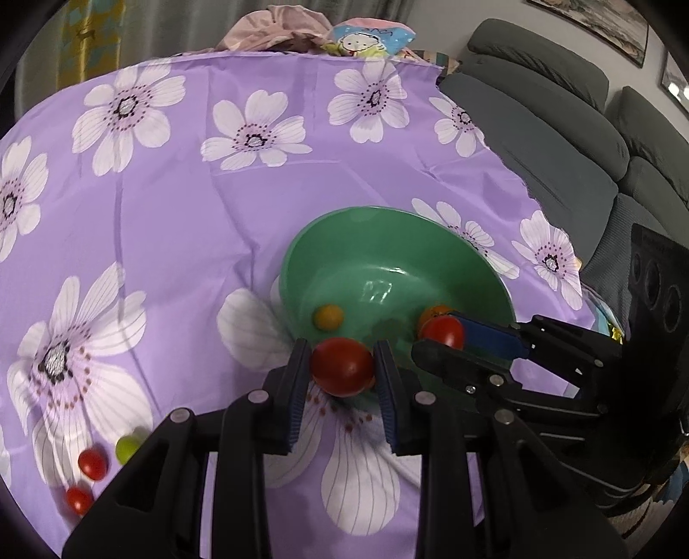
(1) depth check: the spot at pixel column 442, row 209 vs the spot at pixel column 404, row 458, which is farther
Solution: spot at pixel column 442, row 209
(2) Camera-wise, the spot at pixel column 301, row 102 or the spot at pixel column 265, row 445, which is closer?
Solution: spot at pixel column 265, row 445
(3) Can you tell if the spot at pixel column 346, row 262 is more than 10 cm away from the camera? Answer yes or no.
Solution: Yes
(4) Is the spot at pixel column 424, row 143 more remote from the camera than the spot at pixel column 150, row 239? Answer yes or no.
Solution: Yes
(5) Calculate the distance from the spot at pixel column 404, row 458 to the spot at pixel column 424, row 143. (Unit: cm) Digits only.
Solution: 69.8
